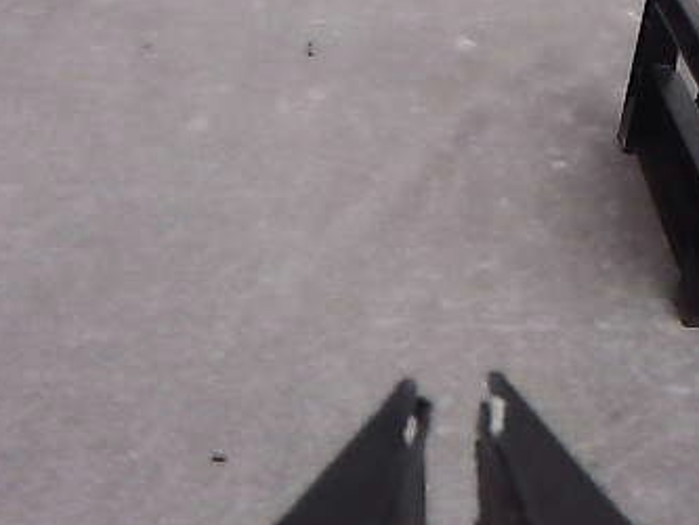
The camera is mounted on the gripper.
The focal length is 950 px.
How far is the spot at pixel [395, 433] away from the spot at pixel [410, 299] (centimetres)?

20.5

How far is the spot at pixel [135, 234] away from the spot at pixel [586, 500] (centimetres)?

27.0

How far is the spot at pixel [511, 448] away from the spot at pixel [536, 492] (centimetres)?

1.0

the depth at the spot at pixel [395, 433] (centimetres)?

10.9

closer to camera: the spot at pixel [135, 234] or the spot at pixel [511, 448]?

spot at pixel [511, 448]

